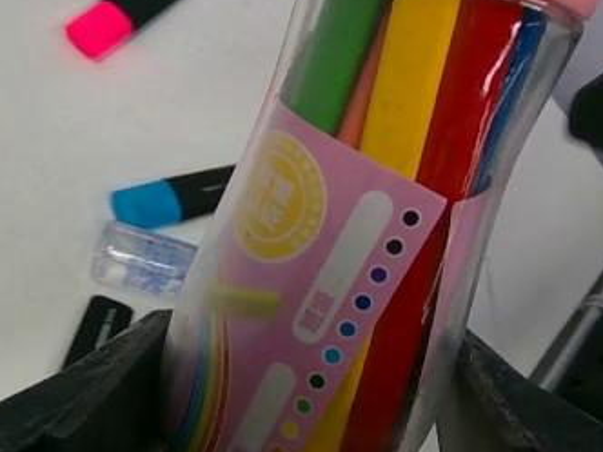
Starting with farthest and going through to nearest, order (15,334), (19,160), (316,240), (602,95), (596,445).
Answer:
1. (19,160)
2. (15,334)
3. (602,95)
4. (316,240)
5. (596,445)

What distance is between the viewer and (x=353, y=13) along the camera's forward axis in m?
0.097

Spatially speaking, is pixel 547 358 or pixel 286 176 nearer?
pixel 286 176

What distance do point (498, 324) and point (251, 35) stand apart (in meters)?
0.274

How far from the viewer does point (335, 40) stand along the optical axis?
0.099 meters

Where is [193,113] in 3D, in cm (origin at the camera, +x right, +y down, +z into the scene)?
(-6.8, -7.1, 45.7)

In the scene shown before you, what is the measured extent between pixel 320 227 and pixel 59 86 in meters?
0.355

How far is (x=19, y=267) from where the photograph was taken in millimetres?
365

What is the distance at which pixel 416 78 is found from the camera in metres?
0.096

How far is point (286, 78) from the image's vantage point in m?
0.105

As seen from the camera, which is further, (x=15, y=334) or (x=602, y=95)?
(x=15, y=334)

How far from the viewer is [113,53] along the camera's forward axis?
1.460 feet

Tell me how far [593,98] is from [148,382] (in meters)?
0.144

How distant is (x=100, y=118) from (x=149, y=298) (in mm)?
112

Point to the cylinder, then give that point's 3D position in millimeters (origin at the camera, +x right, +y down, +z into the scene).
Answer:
[367, 222], at (9, 0, 101)

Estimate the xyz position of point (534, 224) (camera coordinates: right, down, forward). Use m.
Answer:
(0.194, -0.001, 0.586)

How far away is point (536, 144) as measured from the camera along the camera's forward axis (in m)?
0.632

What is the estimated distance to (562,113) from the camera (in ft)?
2.210
